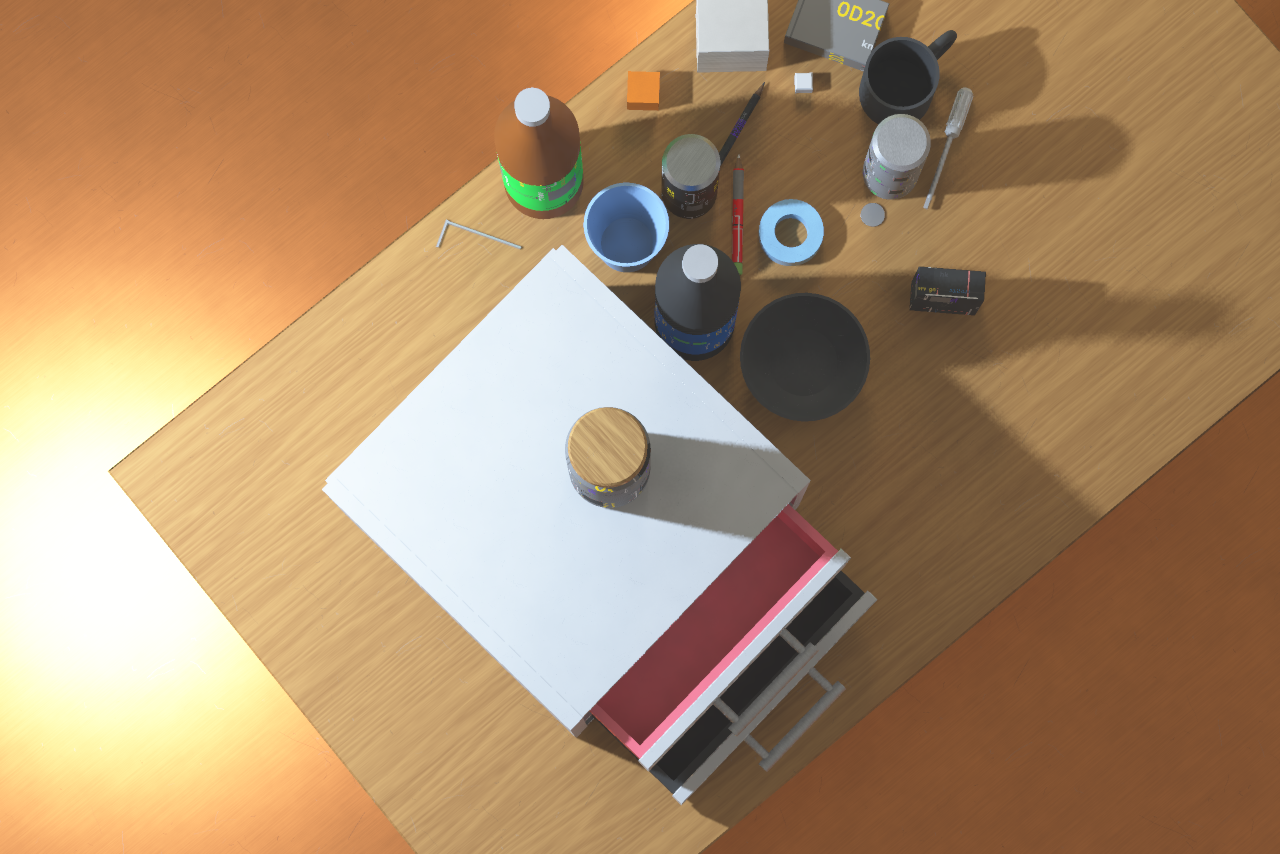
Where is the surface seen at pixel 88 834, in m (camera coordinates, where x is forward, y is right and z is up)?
(3.567, -0.647, -0.478)

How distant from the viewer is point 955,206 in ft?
9.465

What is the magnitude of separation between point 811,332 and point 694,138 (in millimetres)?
232

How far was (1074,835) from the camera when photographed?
356.4cm

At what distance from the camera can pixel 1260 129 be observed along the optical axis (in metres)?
2.894

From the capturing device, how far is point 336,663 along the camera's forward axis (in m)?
2.829

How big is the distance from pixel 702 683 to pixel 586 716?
0.125 meters

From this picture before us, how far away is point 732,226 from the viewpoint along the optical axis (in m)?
2.876

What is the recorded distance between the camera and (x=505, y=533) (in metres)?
2.632

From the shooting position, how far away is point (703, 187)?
9.037 feet

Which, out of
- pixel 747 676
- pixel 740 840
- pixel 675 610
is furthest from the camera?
pixel 740 840

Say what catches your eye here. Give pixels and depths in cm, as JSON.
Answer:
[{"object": "pencil", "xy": [740, 124], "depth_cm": 288.8}, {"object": "box", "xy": [837, 29], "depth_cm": 288.0}]

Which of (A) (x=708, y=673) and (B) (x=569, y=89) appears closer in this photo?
(A) (x=708, y=673)

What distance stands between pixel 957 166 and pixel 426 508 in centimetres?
63.6

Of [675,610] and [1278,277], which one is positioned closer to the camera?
[675,610]

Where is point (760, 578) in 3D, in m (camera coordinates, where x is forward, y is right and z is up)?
(2.722, 0.108, -0.136)

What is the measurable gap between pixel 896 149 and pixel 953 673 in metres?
1.005

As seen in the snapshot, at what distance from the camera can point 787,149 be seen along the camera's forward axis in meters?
2.893
